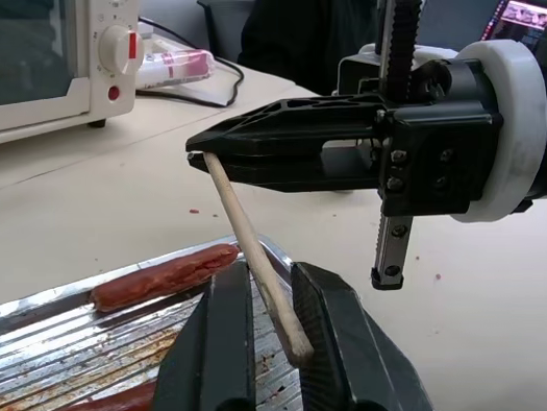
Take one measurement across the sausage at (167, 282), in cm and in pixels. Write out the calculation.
Real size ≈ 1.8 cm
Edges: (161, 264), (171, 294)
Size in pixels = √((171 − 161)² + (294 − 264)²) = 32 px
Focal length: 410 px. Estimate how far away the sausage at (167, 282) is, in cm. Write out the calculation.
Depth = focal length × real size / size in pixels = 410 × 1.8 / 32 = 23.1 cm
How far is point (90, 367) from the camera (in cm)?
19.5
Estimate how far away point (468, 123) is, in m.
0.127
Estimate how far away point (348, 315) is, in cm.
7.3
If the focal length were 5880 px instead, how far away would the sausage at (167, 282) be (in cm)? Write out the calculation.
Depth = focal length × real size / size in pixels = 5880 × 1.8 / 32 = 330.8 cm
